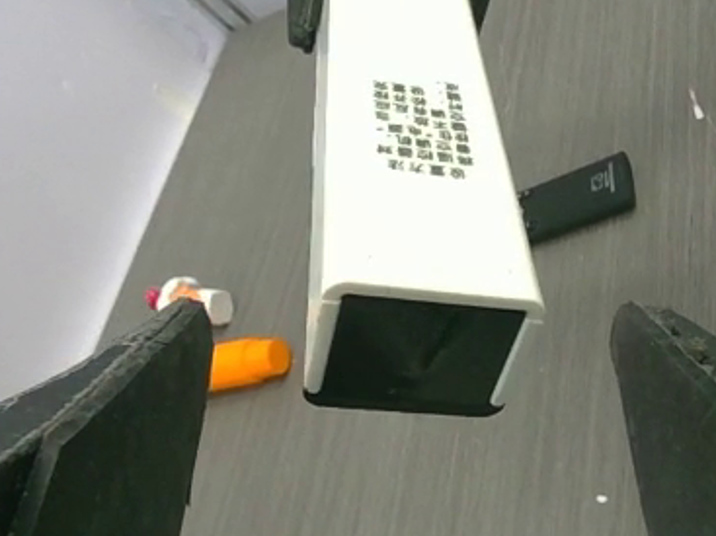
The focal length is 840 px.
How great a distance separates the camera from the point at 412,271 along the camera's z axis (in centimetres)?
10.5

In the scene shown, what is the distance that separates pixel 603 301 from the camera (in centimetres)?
45.4

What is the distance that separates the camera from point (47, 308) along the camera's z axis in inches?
31.57

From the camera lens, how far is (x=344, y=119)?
12.6 centimetres

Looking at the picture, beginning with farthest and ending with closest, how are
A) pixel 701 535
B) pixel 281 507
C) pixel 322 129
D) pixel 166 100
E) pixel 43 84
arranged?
1. pixel 166 100
2. pixel 43 84
3. pixel 281 507
4. pixel 322 129
5. pixel 701 535

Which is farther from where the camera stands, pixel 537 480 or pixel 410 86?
pixel 537 480

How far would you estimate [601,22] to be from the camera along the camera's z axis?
566mm

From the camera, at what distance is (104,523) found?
0.100 m

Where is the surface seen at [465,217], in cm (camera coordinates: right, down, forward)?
(1.5, -0.7, 11.4)

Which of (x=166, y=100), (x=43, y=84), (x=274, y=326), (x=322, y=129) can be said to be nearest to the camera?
(x=322, y=129)

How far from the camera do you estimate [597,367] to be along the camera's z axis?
435 mm

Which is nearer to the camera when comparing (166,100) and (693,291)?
(693,291)

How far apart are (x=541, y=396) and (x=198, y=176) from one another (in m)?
0.489

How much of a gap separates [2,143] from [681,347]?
781 millimetres

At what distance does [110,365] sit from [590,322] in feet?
1.228

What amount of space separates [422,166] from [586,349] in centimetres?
35.0

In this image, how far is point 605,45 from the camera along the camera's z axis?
21.72 inches

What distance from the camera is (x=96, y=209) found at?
0.852 metres

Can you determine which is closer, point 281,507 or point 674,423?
point 674,423

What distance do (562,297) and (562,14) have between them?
0.795 ft

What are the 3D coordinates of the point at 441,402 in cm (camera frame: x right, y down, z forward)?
(1.2, 1.9, 11.8)

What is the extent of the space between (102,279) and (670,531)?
782 mm

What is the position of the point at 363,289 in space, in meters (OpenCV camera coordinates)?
(0.001, 0.003, 0.103)
